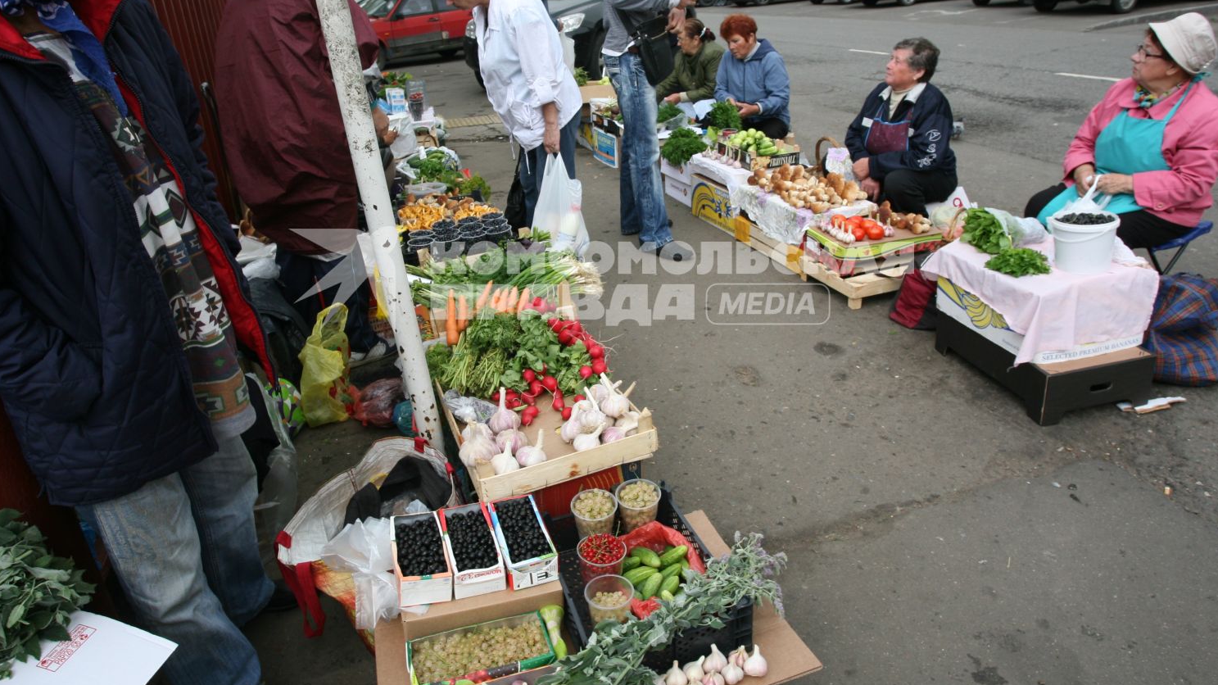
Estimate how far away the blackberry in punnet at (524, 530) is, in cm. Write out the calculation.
Opposite edges: (515, 499), (533, 558)
Real size ≈ 19.6 cm
Size in the image = √((533 - 515)² + (558 - 499)²) = 62 px
Focal length ≈ 790 px
Distance = focal length × real size / size in the image = 790 × 19.6 / 62 = 249.7 cm
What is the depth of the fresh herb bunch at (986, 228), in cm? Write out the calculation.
Opposite edges: (960, 238), (1011, 238)
Real size ≈ 25.8 cm
Size in the image = 1011 - 960 = 51 px
Distance = focal length × real size / size in the image = 790 × 25.8 / 51 = 399.6 cm
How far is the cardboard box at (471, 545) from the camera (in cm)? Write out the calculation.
Opposite edges: (469, 505), (481, 594)
Real size ≈ 26.8 cm
Size in the image = √((481 - 469)² + (594 - 505)²) = 90 px
Distance = focal length × real size / size in the image = 790 × 26.8 / 90 = 235.2 cm
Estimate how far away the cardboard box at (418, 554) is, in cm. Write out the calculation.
Opposite edges: (412, 514), (427, 605)
Real size ≈ 26.8 cm
Size in the image = √((427 - 412)² + (605 - 514)²) = 92 px
Distance = focal length × real size / size in the image = 790 × 26.8 / 92 = 230.1 cm
